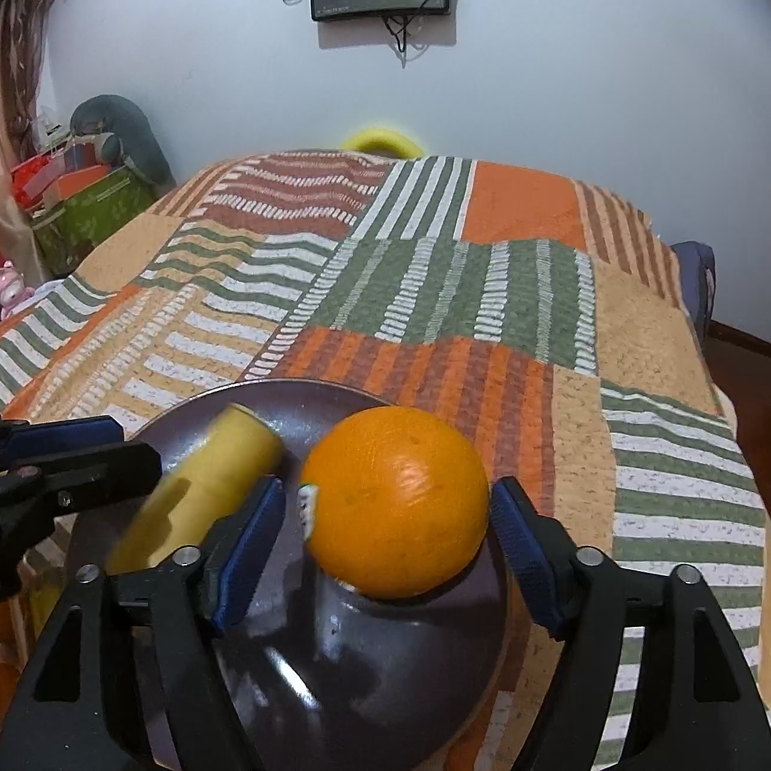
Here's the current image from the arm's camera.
For the orange located at 394,488 versus the patchwork bedspread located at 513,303, the deeper object is the patchwork bedspread.
The distance from the orange located at 394,488 to the dark plate located at 341,681 is 8 centimeters.
The orange located at 394,488 measures 6 centimeters across.
The range from the camera to the dark plate is 10 centimeters.
